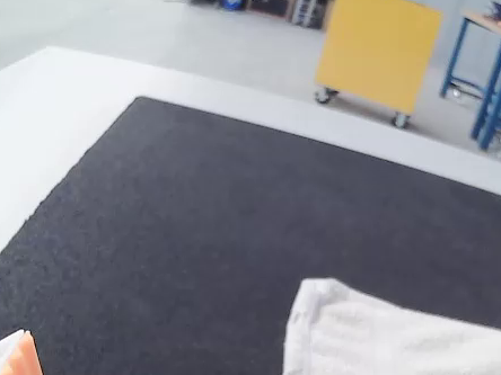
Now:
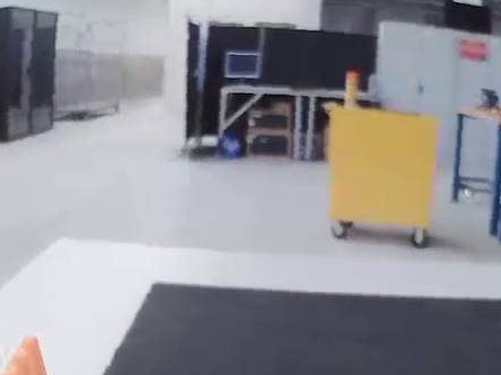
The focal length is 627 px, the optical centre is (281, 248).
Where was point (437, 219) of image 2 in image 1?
[421, 109]
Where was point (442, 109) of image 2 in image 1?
[449, 10]
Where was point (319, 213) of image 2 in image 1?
[306, 77]
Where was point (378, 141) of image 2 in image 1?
[380, 21]
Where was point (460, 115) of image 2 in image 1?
[467, 19]
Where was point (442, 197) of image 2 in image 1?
[430, 91]
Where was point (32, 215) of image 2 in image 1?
[23, 33]
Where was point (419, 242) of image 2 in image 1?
[399, 126]
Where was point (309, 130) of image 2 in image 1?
out of view
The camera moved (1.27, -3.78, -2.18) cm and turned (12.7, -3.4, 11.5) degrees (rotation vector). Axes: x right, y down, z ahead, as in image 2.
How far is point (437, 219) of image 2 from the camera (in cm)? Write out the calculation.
Same point in image 1: (421, 109)
Lens distortion: too large to triangulate
Depth by eye ≈ 464.2 cm
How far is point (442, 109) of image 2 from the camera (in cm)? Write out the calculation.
Same point in image 1: (449, 10)
Lens distortion: too large to triangulate
Depth by eye ≈ 676.1 cm
